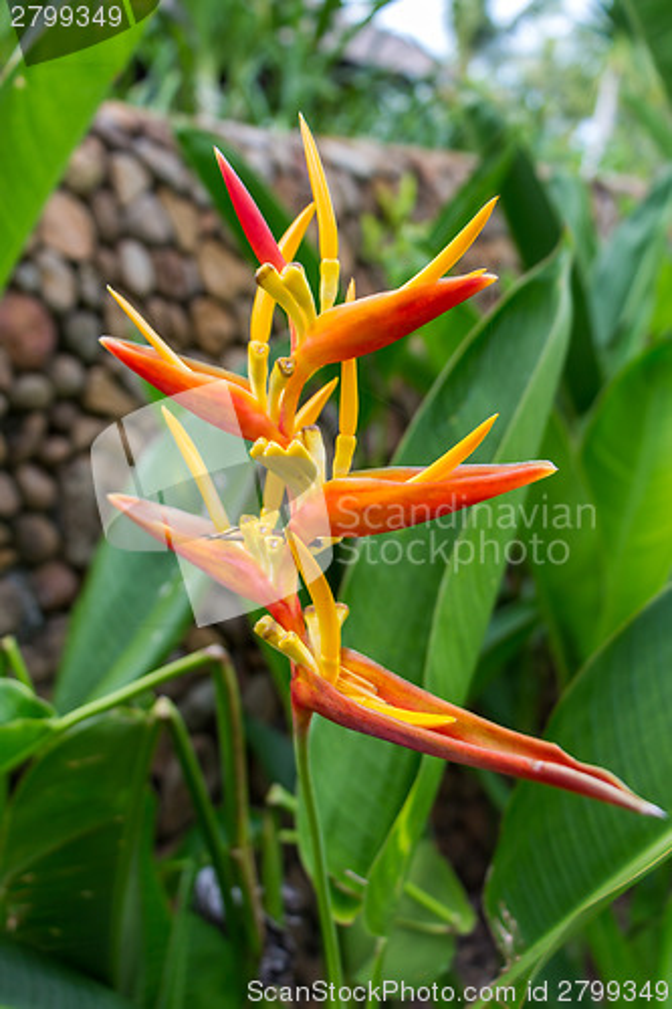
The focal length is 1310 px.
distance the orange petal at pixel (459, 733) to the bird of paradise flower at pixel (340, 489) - 82mm
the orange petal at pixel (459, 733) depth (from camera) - 394mm
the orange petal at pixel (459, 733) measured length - 116mm
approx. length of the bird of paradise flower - 194mm
